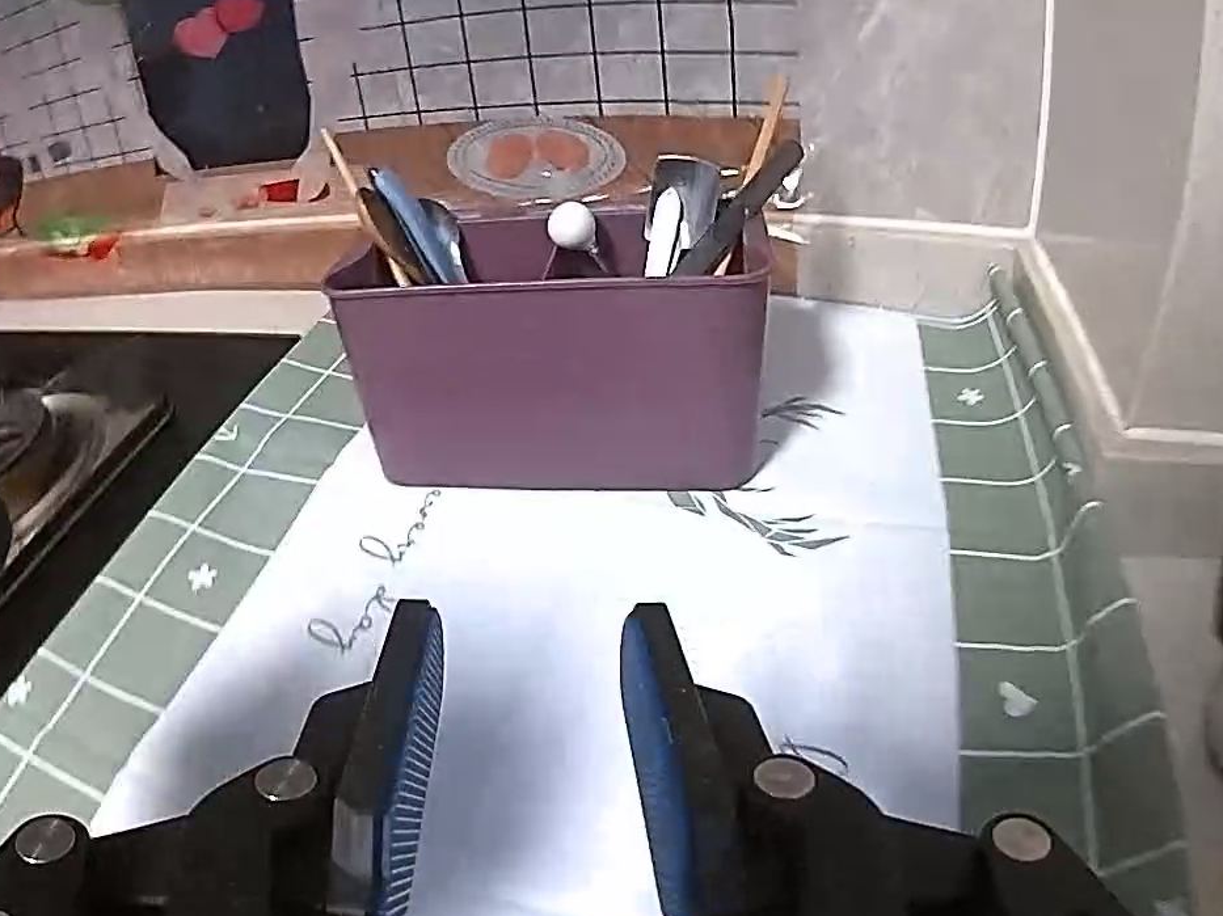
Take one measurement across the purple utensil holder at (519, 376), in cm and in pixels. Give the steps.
Real span ≈ 17.8 cm
Edge pixels: (345, 347), (762, 347)
Span in the image = 762 − 345 = 417 px
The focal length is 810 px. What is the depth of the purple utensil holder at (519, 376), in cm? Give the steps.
Distance from the camera = focal length × real span / span in the image = 810 × 17.8 / 417 = 34.6 cm
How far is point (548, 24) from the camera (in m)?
0.44
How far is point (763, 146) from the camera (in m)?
0.35
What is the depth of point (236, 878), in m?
0.06
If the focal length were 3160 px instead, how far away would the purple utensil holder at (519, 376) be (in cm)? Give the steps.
Distance from the camera = focal length × real span / span in the image = 3160 × 17.8 / 417 = 134.9 cm
